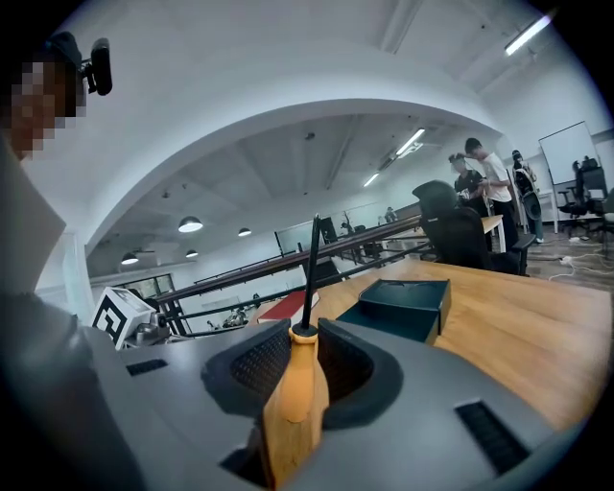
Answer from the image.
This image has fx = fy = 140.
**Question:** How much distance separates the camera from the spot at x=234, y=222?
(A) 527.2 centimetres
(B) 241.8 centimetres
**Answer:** (A)

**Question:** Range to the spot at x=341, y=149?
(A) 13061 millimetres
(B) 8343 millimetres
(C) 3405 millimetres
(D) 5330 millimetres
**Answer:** (C)

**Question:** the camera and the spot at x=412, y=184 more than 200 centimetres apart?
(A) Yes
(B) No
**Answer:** (A)

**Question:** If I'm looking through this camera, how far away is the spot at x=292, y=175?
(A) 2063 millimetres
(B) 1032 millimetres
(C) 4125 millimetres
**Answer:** (C)

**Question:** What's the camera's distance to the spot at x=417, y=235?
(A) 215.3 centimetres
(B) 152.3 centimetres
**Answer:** (B)

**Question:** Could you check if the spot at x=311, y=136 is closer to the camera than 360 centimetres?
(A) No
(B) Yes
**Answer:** (B)

